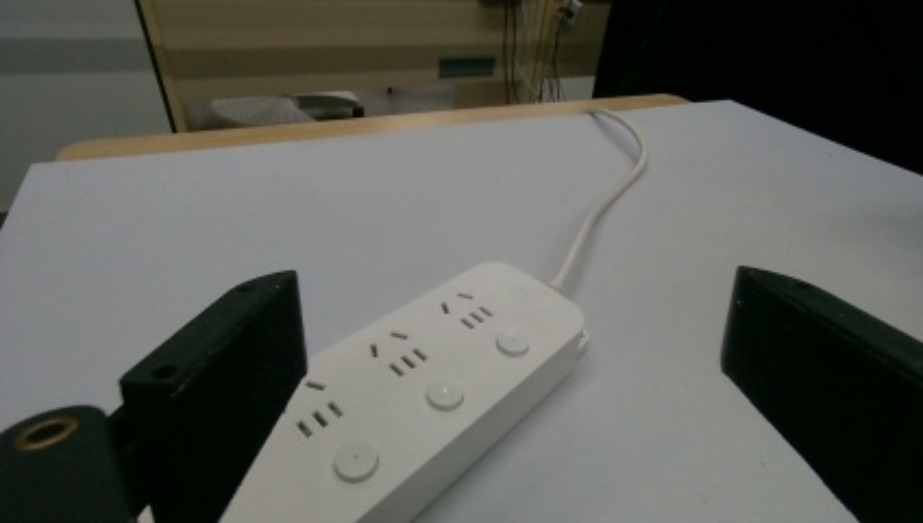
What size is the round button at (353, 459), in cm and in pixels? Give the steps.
Actual span ≈ 1.4 cm
Opposite edges: (342, 448), (370, 476)
Span in the image = sqrt((370 - 342)^2 + (476 - 448)^2) = 40 px
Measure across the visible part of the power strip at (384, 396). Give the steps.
Actual span ≈ 7.2 cm
Opposite edges: (337, 344), (457, 476)
Span in the image = sqrt((457 - 337)^2 + (476 - 344)^2) = 178 px
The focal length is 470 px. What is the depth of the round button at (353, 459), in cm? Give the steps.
Depth = focal length * actual span / span in the image = 470 * 1.4 / 40 = 16.4 cm
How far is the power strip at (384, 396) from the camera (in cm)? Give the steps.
Depth = focal length * actual span / span in the image = 470 * 7.2 / 178 = 19.0 cm
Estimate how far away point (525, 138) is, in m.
0.49
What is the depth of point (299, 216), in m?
0.34
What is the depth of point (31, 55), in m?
1.11
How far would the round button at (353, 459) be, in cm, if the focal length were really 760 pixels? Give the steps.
Depth = focal length * actual span / span in the image = 760 * 1.4 / 40 = 26.6 cm
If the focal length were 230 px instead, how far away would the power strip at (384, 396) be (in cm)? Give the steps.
Depth = focal length * actual span / span in the image = 230 * 7.2 / 178 = 9.3 cm
